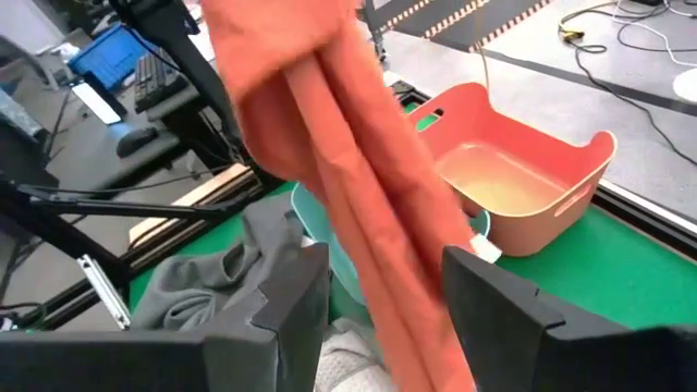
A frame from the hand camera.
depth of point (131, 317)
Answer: about 0.644 m
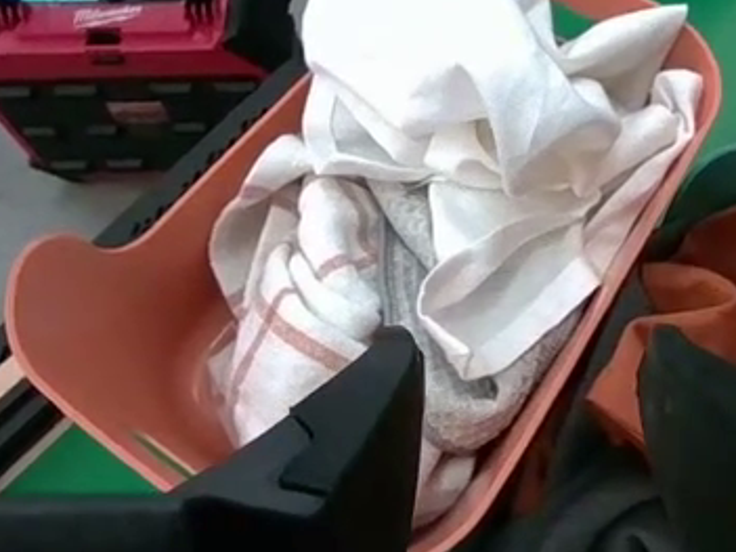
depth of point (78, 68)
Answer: about 1.145 m
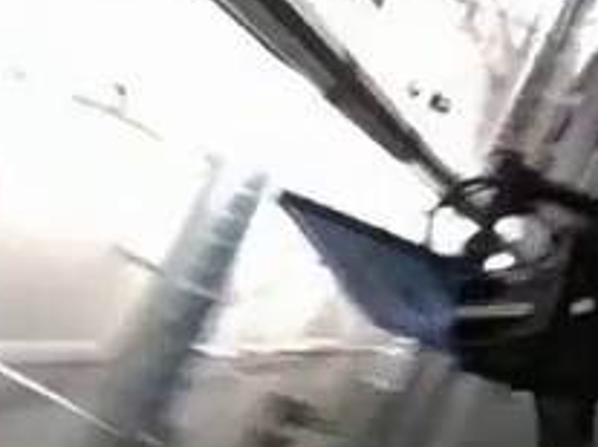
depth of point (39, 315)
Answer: about 3.718 m
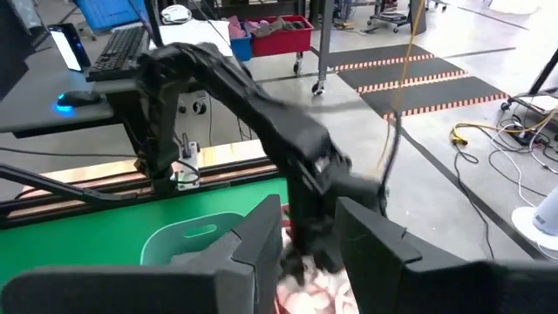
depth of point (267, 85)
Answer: about 3.114 m
